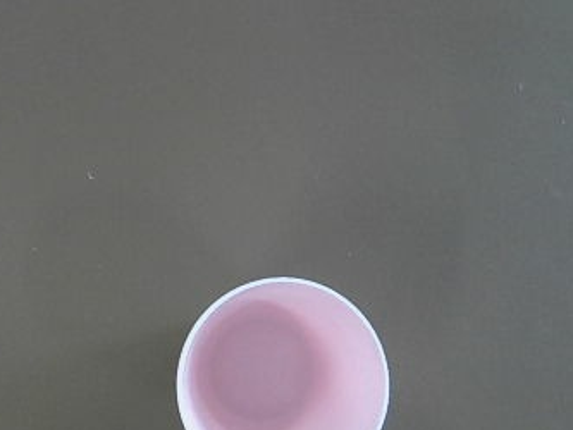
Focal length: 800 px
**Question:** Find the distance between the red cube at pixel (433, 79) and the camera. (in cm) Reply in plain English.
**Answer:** This photo doesn't show any red cube.

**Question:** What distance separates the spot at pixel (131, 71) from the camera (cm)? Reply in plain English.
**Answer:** That's 37.0 centimeters.

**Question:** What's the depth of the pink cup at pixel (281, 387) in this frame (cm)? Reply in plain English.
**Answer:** Depth: 36.2 centimeters.

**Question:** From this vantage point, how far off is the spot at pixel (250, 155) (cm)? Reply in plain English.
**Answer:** Its depth is about 37.3 centimeters.

